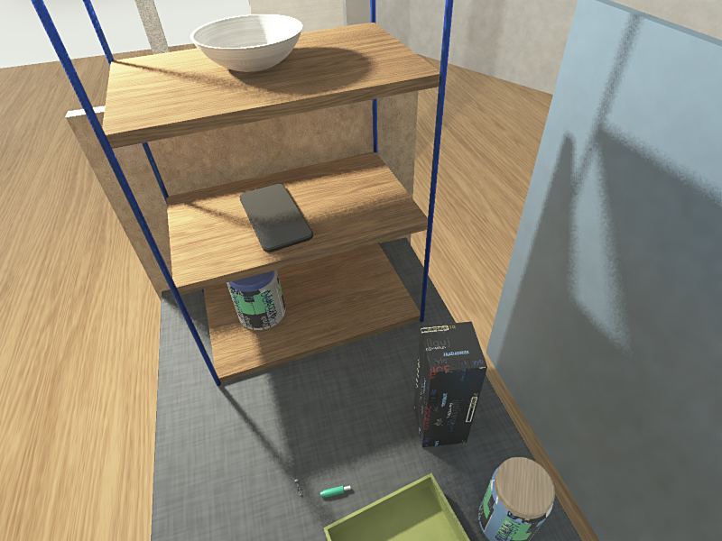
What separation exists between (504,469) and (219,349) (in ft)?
1.676

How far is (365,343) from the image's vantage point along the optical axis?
2.673ft

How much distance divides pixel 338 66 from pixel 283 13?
2050 millimetres

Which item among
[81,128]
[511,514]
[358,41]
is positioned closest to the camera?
[511,514]

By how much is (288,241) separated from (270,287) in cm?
14.6

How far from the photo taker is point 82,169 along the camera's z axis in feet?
8.189

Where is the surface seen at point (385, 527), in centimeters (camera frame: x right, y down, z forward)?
(3.3, 34.0, 59.5)

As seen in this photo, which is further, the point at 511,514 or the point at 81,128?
the point at 81,128

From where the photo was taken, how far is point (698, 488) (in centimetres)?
77.1

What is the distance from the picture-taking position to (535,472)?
51.7cm

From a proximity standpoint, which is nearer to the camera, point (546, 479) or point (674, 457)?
point (546, 479)

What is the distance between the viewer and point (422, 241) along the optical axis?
1.942 metres

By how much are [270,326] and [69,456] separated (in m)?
0.946

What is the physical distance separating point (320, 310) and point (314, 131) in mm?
329

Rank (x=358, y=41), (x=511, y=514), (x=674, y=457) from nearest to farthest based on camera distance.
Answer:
1. (x=511, y=514)
2. (x=358, y=41)
3. (x=674, y=457)

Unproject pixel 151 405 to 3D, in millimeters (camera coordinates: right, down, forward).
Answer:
(-663, 426, 1419)

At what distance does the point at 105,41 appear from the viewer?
1.934 ft

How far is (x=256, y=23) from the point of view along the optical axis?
23.86 inches

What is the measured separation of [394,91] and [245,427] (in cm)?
54.0

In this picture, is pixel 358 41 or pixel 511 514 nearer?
pixel 511 514

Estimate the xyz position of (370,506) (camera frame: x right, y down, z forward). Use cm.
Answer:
(1.2, 30.7, 58.3)

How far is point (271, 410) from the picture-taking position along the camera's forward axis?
72.6 centimetres

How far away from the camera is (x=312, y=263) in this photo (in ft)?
3.125
